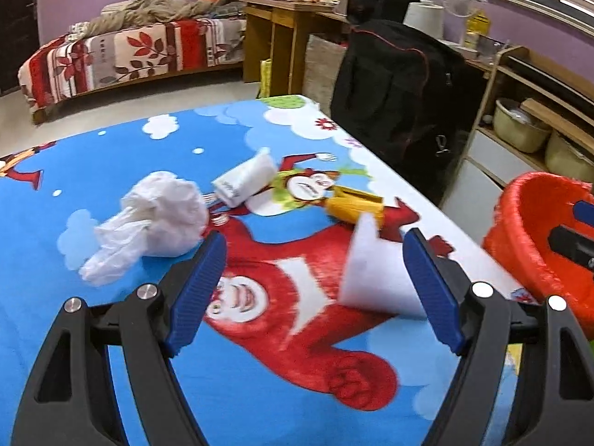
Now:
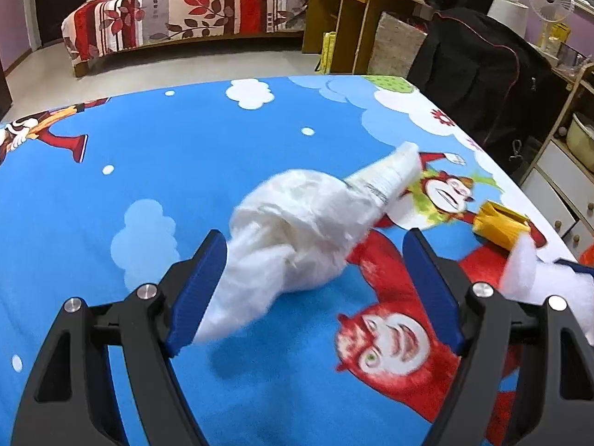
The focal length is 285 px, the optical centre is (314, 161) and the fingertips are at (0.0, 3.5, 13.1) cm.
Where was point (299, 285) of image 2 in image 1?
[160, 250]
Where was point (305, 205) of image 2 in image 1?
[152, 192]
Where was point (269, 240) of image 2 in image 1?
[138, 216]
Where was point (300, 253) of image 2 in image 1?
[154, 223]
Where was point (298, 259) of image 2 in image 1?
[153, 227]
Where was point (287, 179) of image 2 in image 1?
[147, 178]
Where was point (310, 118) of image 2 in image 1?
[203, 140]
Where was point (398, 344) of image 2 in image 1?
[238, 299]
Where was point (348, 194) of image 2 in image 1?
[176, 183]
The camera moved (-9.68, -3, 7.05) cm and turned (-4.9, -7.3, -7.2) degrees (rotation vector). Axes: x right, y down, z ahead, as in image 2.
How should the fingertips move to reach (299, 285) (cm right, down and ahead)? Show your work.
Match in image 1: (160, 250)
Lens distortion: too large to triangulate
Depth by eye: about 15.1 cm
Right of the camera: about -0.9 cm
Down from the camera: about 7.1 cm
From the fingertips = (right, down, depth) - fingertips = (-0.9, 7.1, 15.1) - (0.0, 3.5, 13.1) = (-0.9, 3.6, 2.0) cm
Between the fingers? no
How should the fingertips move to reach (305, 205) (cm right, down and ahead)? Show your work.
Match in image 1: (152, 192)
Lens distortion: too large to triangulate
Depth by eye: about 14.0 cm
Right of the camera = (x - centre x) * depth / focal length = (305 - 314) * 14.0 / 285 = -0.4 cm
Down from the camera = (y - centre y) * depth / focal length = (205 - 161) * 14.0 / 285 = 2.2 cm
From the fingertips = (right, down, depth) - fingertips = (-0.4, 2.2, 14.0) - (0.0, 3.5, 13.1) = (-0.4, -1.3, 0.9) cm
Between the fingers? maybe
